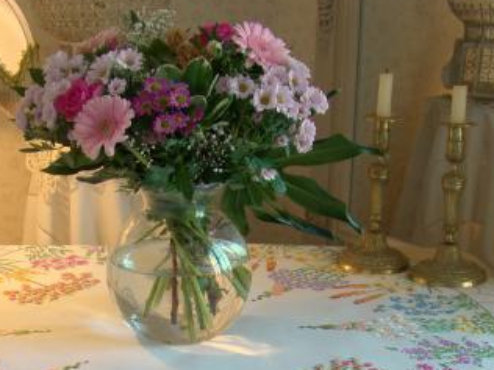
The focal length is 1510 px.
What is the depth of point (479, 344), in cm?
218.6
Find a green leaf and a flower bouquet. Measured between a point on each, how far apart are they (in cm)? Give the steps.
Green leaf: at (325, 152), depth ~ 221.4 cm
Flower bouquet: at (188, 155), depth ~ 205.1 cm
Gap in the image plane ~ 20.5 cm
Depth gap = 221.4 - 205.1 = 16.3 cm
Total distance = sqrt(gap in the image plane**2 + depth gap**2) = sqrt(20.5**2 + 16.3**2) = 26.2 cm
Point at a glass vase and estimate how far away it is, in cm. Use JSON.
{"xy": [180, 267], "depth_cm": 218.3}
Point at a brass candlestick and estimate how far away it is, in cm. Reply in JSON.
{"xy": [449, 247], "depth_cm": 246.1}
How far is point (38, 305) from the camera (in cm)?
239.2
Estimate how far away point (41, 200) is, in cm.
303.3
